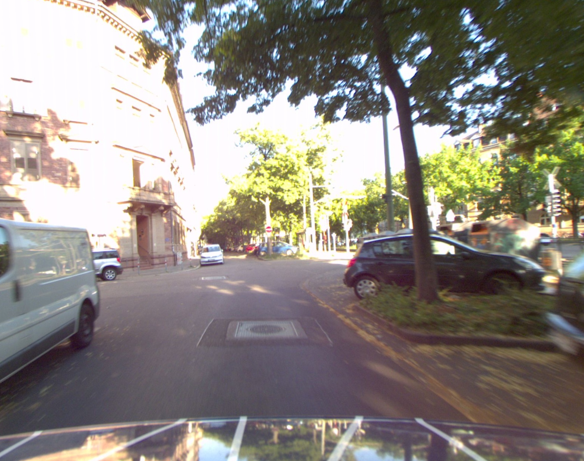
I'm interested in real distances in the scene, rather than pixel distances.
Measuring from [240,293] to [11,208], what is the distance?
15.5 m

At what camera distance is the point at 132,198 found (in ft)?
68.0

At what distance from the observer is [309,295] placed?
1020 centimetres

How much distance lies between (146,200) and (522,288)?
821 inches

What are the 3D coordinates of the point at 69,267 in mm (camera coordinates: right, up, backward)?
(-3317, -552, -4620)

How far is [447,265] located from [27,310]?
24.5 ft

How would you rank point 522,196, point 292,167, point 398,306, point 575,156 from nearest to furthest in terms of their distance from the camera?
point 398,306
point 292,167
point 575,156
point 522,196

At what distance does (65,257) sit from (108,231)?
1764 cm

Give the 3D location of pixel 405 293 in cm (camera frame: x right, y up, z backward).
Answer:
(228, -132, -753)

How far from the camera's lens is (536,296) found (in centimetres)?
708

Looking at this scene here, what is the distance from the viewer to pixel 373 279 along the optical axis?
8.06 metres

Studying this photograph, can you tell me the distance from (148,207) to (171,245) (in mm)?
3698

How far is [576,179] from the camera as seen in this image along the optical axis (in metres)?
40.6

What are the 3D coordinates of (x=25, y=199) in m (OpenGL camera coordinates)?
(-14.96, 1.75, -17.24)

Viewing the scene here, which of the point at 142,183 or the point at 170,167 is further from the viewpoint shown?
the point at 170,167

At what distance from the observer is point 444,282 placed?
24.9 feet

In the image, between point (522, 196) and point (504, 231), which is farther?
point (522, 196)

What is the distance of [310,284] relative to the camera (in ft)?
41.7

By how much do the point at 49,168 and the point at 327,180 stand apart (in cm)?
2525

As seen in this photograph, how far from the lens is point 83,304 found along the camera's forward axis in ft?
16.2

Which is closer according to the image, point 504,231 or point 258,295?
point 258,295

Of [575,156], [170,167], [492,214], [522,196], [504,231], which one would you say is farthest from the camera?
[492,214]

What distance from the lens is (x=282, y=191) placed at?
3189 cm
